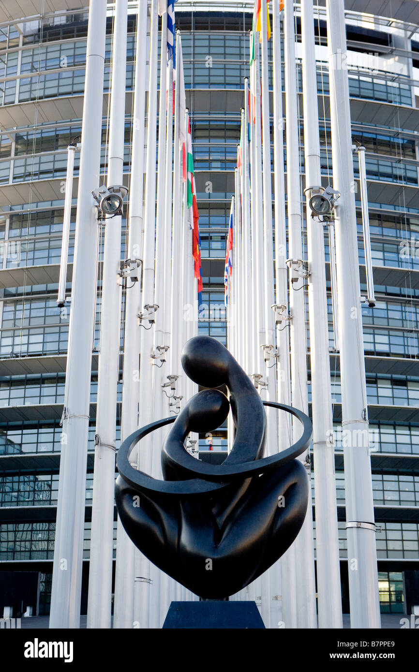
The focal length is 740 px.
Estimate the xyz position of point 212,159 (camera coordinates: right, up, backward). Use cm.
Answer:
(19, 1088, -4575)

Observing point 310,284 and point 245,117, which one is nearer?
point 310,284

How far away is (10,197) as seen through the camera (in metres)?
45.6

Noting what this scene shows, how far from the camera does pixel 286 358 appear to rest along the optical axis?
18078mm

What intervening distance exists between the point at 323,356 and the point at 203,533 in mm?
6166

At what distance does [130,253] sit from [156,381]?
5037 millimetres

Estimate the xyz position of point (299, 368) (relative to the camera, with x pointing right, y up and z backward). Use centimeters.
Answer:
(192, -68, -1581)

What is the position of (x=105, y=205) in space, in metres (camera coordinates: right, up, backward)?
(-1.60, 2.00, -11.38)

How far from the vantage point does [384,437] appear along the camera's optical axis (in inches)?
1679

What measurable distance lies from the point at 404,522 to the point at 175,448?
35.5 m

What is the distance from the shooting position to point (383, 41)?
1860 inches

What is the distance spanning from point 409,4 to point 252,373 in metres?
29.5

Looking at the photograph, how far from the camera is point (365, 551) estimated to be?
9.97m

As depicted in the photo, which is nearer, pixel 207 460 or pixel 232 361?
pixel 232 361

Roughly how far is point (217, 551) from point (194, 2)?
43.1 metres

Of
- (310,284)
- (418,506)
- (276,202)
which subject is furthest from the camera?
(418,506)

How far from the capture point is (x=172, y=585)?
936 inches

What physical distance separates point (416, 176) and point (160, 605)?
3490 cm

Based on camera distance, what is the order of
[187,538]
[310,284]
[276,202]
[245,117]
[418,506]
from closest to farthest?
[187,538], [310,284], [276,202], [245,117], [418,506]

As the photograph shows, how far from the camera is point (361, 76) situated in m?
45.6

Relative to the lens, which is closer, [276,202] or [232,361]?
[232,361]

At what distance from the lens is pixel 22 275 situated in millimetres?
43562

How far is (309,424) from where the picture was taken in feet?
30.2
